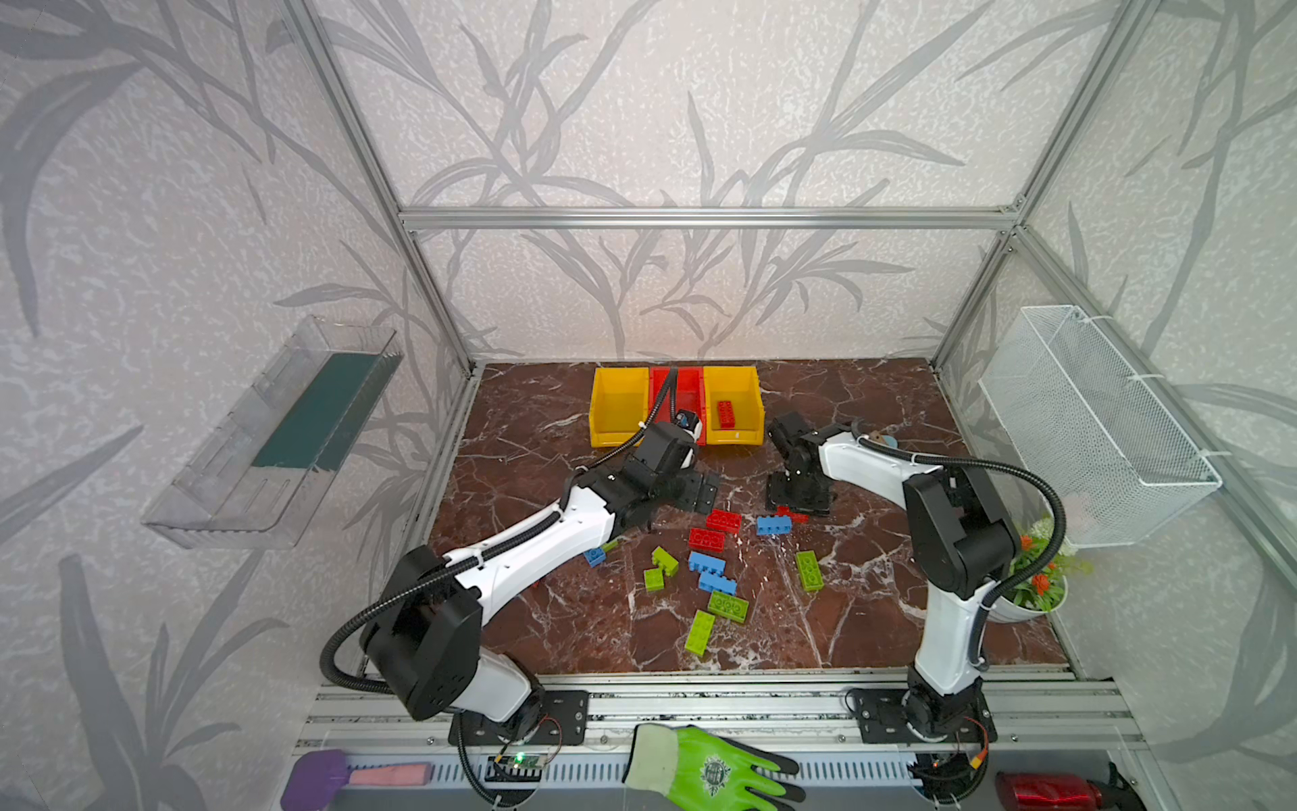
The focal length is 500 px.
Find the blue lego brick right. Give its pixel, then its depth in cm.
(776, 524), 93.5 cm
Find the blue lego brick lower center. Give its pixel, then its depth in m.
(714, 581), 0.863 m
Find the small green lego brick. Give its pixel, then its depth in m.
(653, 580), 0.874 m
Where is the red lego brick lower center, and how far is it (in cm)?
(711, 541), 91.8 cm
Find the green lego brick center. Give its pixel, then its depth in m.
(660, 557), 0.889 m
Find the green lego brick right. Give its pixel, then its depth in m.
(810, 572), 0.883 m
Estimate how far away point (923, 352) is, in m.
1.255
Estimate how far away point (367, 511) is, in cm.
90.0
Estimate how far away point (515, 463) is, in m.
1.049
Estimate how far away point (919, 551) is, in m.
0.555
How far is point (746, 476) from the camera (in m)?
1.029
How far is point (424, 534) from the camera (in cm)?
96.8
